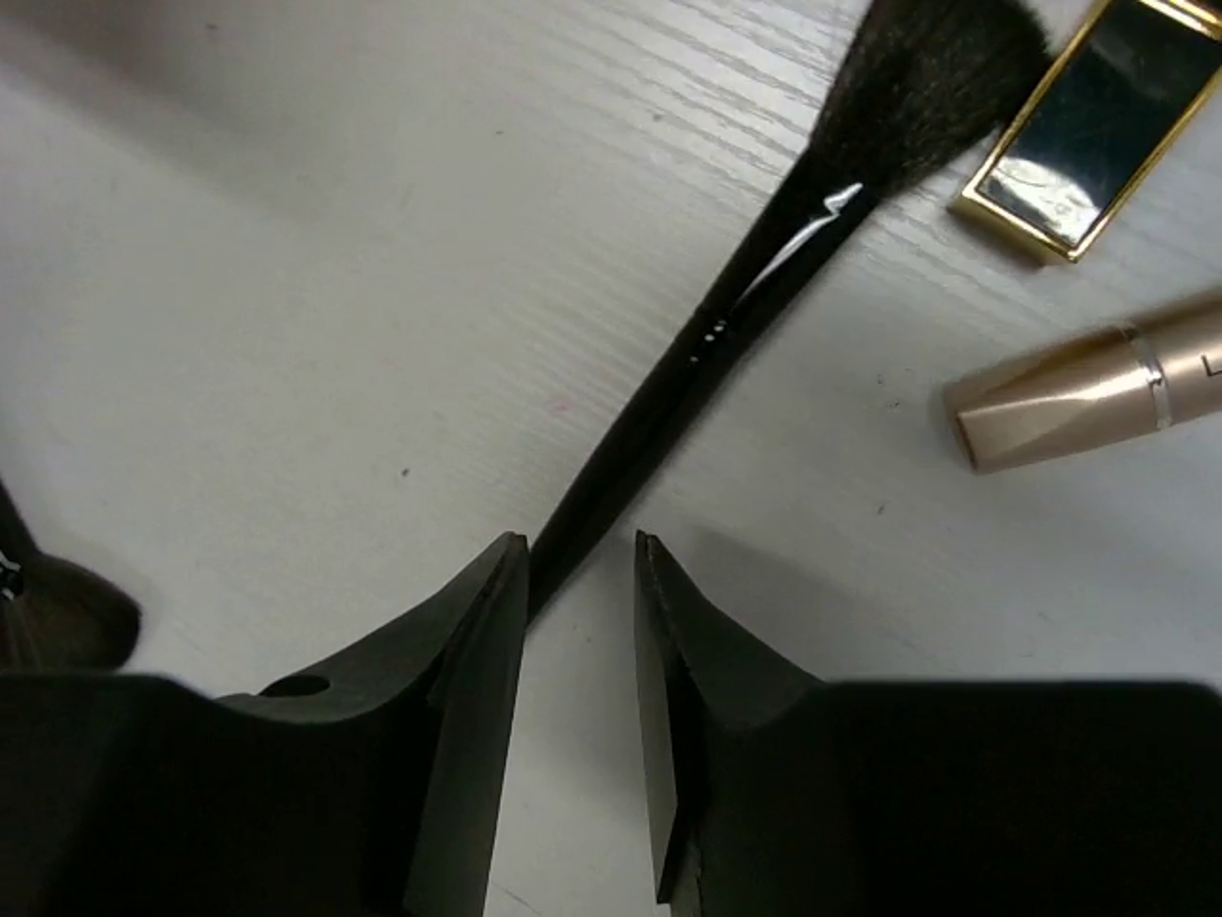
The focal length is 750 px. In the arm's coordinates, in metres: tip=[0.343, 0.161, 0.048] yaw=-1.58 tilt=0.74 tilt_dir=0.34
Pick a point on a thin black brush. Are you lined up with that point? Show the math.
Thin black brush: at (936, 71)
Going straight down, the gripper lands at: (625, 514)
Offset right in the picture ≈ 0.061 m
Offset up in the picture ≈ 0.091 m
Picture right, in the arm's axes = (cos(yaw), sin(yaw)) = (cos(-1.58), sin(-1.58)) = (-0.009, -1.000)
Picture up, in the arm's axes = (-sin(yaw), cos(yaw)) = (1.000, -0.009)
Move = offset right × picture right + offset up × picture up = 0.061 × (-0.009, -1.000) + 0.091 × (1.000, -0.009) = (0.090, -0.062) m
New position = tip + move = (0.343, 0.161) + (0.090, -0.062) = (0.433, 0.099) m
Distance to move = √(0.090² + (-0.062)²) = 0.109 m
Lined up (within 0.02 m)? 0.109 ≥ 0.02, so no
